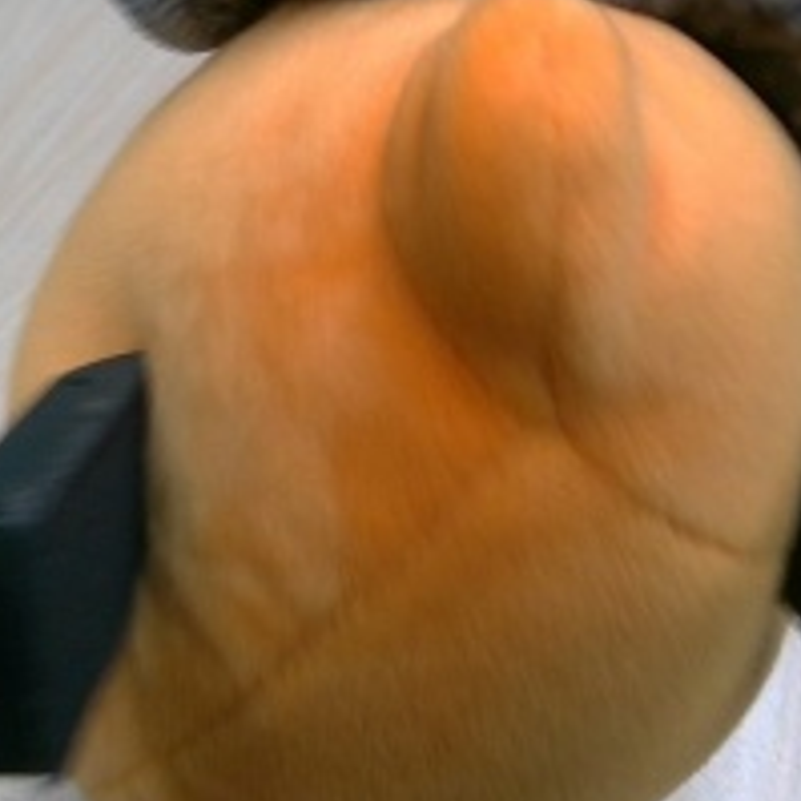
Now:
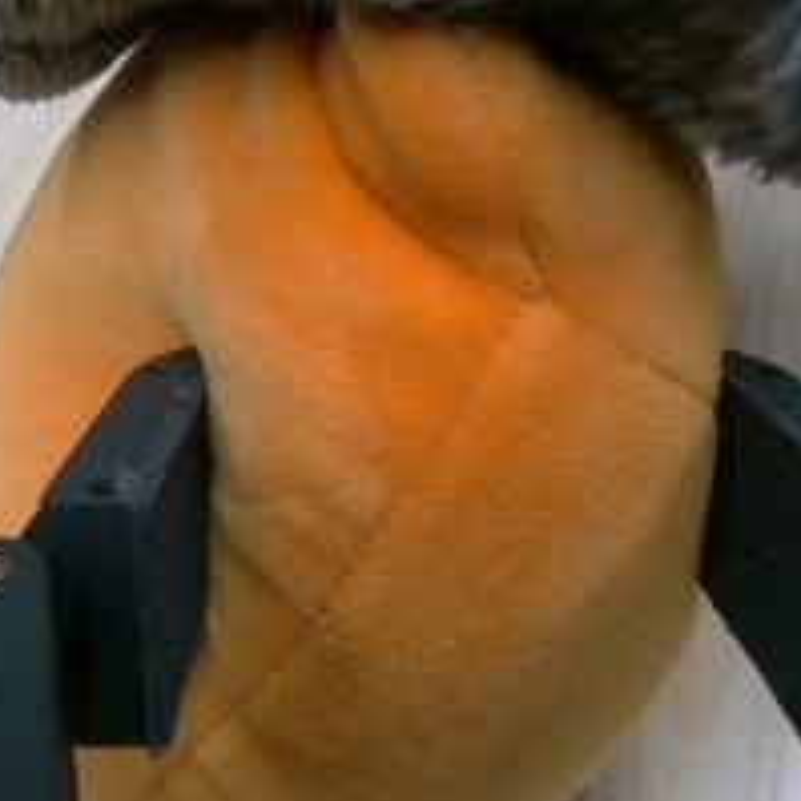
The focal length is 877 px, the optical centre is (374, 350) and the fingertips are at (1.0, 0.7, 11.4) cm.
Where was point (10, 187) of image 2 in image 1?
[8, 118]
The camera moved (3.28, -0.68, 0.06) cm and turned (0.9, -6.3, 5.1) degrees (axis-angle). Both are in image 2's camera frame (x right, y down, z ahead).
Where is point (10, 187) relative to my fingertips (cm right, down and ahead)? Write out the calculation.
Same point in image 1: (8, 118)
Lens distortion: small
Corrected for the turn = (8, 118) rotated by (-0.9, 6.3, -5.1) degrees = (100, 169)
Disparity in x = 100 − 10 = 90 px
Pixels from centre = 100 − 374 = -274 px
Depth = (focal length × move right − pixels from centre × move ahead) / disparity = (877 × 3.28 − (-274) × 0.06) / 90 = (2876.56 − (-16.44)) / 90 = 2893 / 90 = 32.1 cm
Right of the camera ≈ -13.5 cm
Down from the camera ≈ -6.1 cm
From the fingertips = (right, down, depth) − fingertips = (-13.5, -6.1, 32.1) − (1.0, 0.7, 11.4) = (-14.5, -6.8, 20.7) cm
Between the fingers? no
